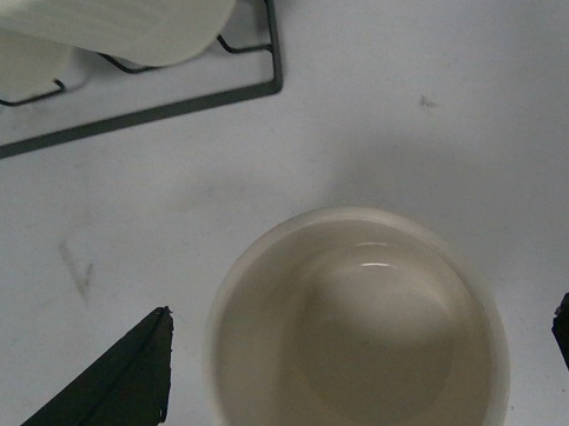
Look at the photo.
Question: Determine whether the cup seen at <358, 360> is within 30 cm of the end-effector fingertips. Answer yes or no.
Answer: yes

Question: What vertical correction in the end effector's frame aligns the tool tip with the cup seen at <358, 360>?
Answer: 10.8 cm down

